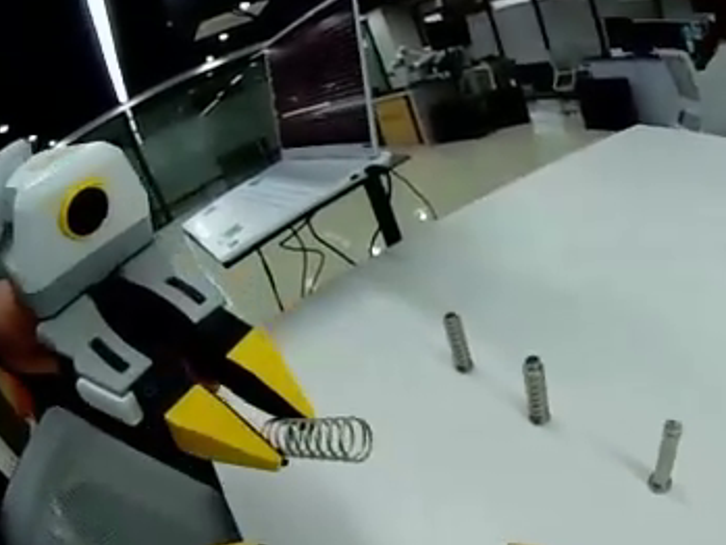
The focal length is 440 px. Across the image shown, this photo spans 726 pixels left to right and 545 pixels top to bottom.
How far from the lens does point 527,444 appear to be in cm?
28.3

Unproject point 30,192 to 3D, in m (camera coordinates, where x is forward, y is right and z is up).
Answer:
(0.142, -0.136, 0.041)

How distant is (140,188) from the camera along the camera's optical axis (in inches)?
7.54

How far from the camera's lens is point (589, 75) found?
3.824m

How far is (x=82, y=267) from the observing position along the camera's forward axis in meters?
0.173

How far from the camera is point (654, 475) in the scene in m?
0.210

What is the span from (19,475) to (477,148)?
4.639 meters

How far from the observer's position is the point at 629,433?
256 millimetres

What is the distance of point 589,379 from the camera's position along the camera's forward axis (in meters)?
0.316

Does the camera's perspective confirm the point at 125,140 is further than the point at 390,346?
Yes

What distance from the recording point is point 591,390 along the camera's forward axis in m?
0.305

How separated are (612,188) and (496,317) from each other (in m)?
0.394

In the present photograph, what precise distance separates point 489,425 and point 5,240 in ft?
1.100

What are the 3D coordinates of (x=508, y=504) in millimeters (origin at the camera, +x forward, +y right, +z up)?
(245, 96, -147)

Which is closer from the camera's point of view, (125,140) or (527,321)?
(527,321)

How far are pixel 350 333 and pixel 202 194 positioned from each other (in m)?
5.685

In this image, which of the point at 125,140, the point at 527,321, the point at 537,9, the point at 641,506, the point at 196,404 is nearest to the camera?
the point at 196,404

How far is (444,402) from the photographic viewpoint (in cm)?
35.3

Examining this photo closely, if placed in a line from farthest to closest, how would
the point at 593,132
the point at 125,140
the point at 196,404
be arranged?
1. the point at 125,140
2. the point at 593,132
3. the point at 196,404

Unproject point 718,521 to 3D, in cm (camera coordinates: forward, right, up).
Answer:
(16.8, 21.7, -13.5)

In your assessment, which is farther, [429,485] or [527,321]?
[527,321]

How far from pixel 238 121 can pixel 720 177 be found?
5889mm

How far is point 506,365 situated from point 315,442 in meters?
0.260
